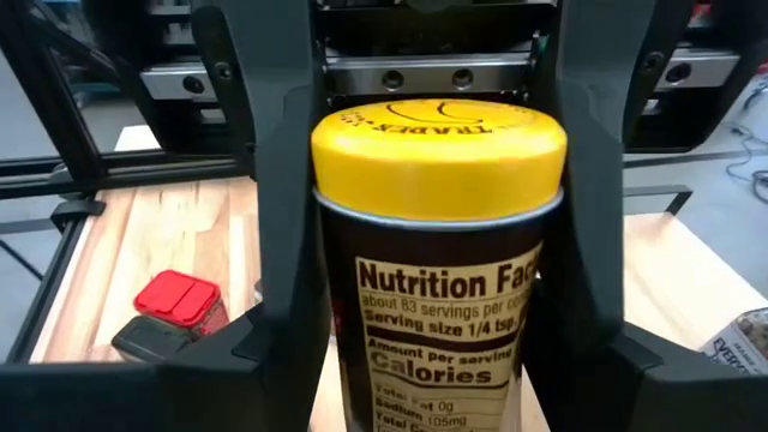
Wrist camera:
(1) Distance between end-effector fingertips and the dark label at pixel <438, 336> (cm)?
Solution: Around 4.0 cm to the dark label at pixel <438, 336>.
